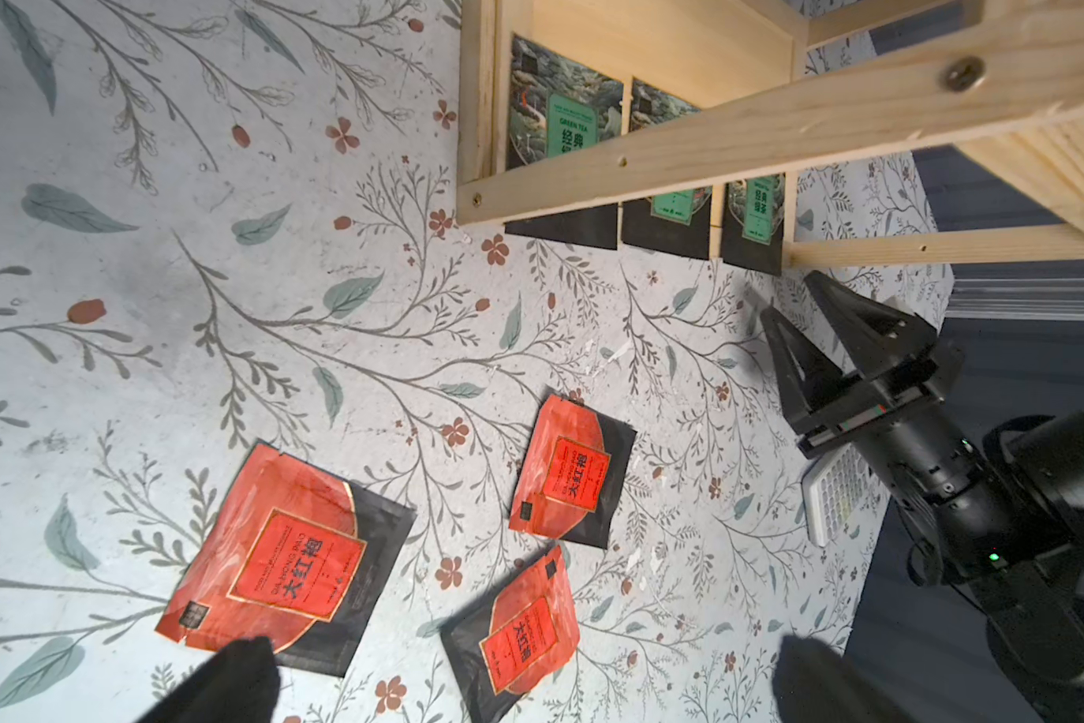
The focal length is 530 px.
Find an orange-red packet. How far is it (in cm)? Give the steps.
Location: (285, 576)
Edges: (207, 536), (371, 610)
Size in the image = √((371 − 207)² + (610 − 536)²) = 180 px
Physical size ≈ 8.4 cm
Depth = focal length × physical size ÷ size in the image = 530 × 8.4 ÷ 180 = 24.7 cm
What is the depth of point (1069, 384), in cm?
65.5
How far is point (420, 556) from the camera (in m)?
0.28
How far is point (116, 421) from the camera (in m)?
0.20
